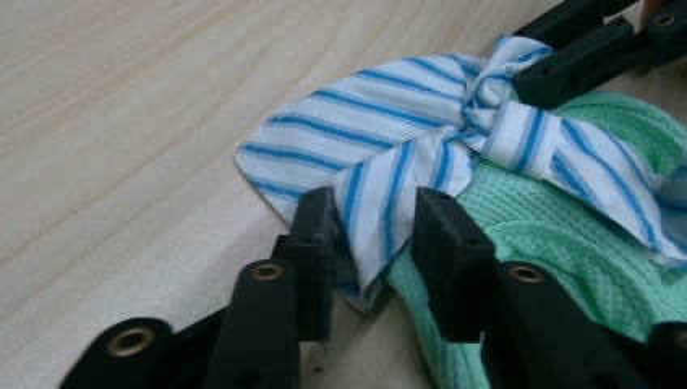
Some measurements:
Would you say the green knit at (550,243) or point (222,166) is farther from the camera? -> Point (222,166)
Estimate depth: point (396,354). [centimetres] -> Approx. 10.9 cm
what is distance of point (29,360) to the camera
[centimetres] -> Approx. 9.6 cm
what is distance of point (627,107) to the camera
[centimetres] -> Approx. 11.9 cm
